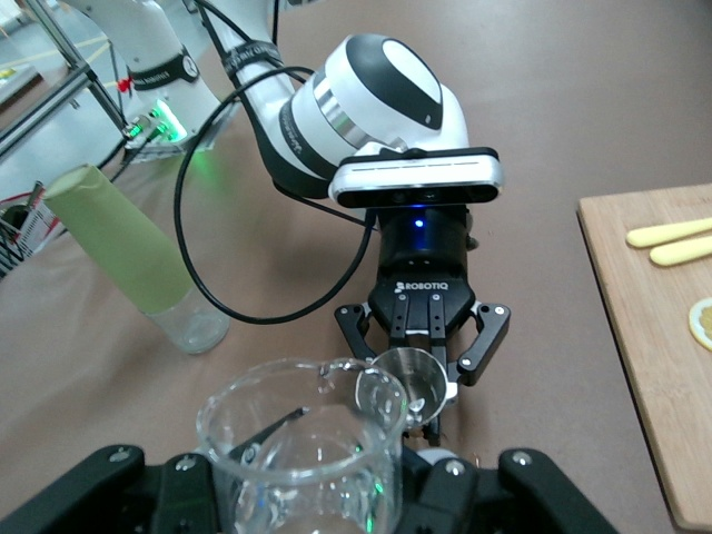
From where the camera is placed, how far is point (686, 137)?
0.53 metres

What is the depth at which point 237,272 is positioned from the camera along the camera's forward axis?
584 millimetres

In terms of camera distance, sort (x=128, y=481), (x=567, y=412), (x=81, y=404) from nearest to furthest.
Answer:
(x=128, y=481), (x=567, y=412), (x=81, y=404)

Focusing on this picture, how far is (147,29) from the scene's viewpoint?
0.75m

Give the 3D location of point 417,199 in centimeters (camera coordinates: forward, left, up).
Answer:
(27.3, -3.7, 4.4)

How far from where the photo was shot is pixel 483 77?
29.92 inches

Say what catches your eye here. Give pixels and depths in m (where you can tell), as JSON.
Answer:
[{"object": "tumbler", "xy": [304, 456], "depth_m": 0.132}, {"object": "cup", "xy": [402, 385]}]

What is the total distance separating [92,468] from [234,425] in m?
0.04

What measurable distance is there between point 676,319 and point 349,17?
1114 mm

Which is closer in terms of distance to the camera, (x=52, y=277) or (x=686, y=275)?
(x=686, y=275)

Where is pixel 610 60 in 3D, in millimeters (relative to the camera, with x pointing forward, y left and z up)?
(689, -406, 337)

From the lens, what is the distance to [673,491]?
0.962ft

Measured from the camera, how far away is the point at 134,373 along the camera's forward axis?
511 millimetres

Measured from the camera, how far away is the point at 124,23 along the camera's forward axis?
0.73m

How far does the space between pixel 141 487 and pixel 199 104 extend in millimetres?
902

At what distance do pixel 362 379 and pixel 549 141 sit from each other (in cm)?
56.8

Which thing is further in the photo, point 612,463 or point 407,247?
point 612,463

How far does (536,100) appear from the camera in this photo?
0.67 metres
